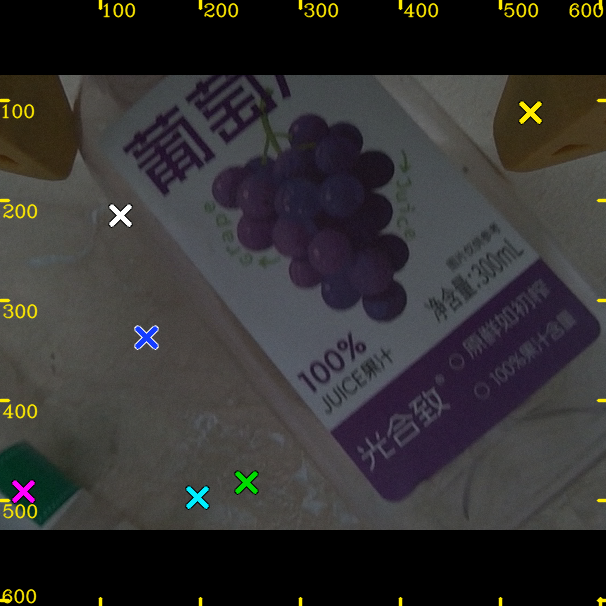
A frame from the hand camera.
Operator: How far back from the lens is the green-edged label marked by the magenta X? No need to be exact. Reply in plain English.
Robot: 9 cm from the camera.
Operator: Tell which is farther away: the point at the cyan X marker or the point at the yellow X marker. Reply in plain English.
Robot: The point at the cyan X marker is further.
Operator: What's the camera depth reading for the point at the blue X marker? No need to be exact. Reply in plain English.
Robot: It's roughly 12 cm from the lens.
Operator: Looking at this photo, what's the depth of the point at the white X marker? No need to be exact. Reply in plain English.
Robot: Estimated at 13 cm.
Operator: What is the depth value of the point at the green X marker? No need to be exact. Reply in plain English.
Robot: It's 12 cm away.
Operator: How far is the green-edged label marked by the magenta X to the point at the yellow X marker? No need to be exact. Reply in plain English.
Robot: Estimated: 14 cm.
